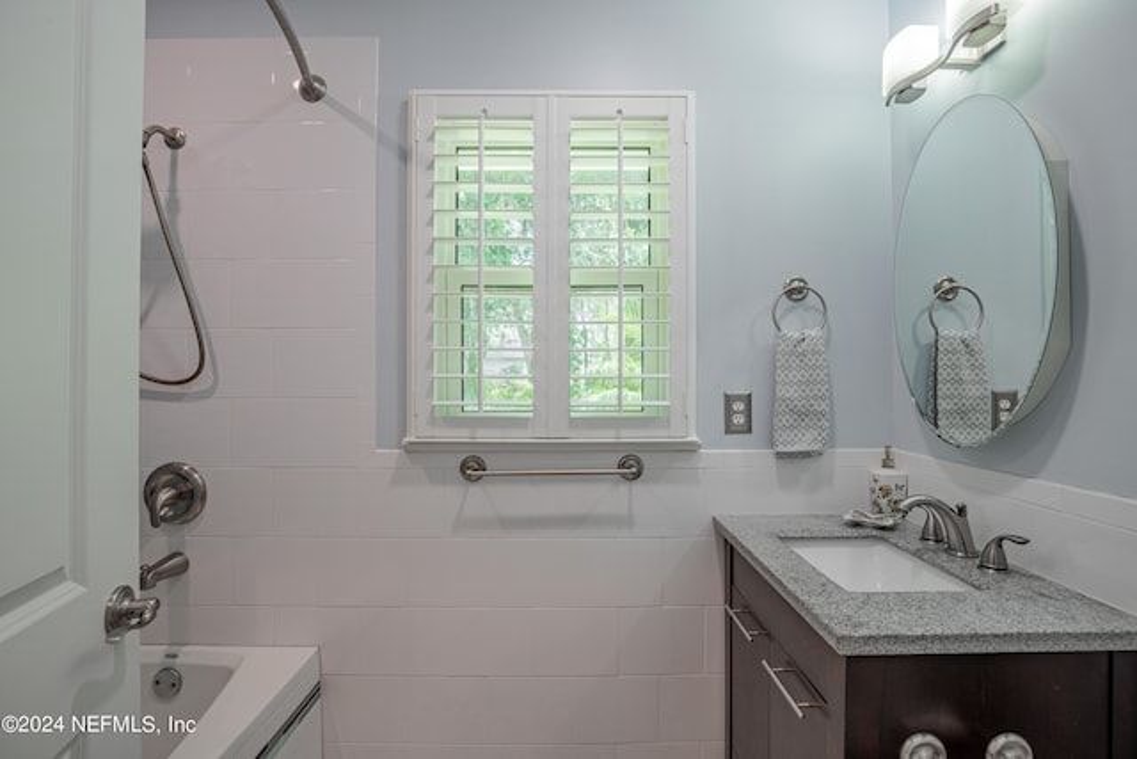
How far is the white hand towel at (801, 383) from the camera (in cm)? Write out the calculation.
Opposite edges: (801, 330), (801, 455)
Real span ≈ 34.1 cm
Span in the image = 455 − 330 = 125 px
Focal length ≈ 550 px
Distance from the camera = focal length × real span / span in the image = 550 × 34.1 / 125 = 150.0 cm
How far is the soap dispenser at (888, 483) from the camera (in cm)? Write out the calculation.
Opposite edges: (888, 445), (888, 513)
Real span ≈ 17.7 cm
Span in the image = 513 − 445 = 68 px
Distance from the camera = focal length × real span / span in the image = 550 × 17.7 / 68 = 143.2 cm
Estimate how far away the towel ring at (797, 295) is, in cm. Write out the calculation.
Opposite edges: (770, 309), (828, 309)
Real span ≈ 16.1 cm
Span in the image = 828 − 770 = 58 px
Distance from the camera = focal length × real span / span in the image = 550 × 16.1 / 58 = 152.7 cm
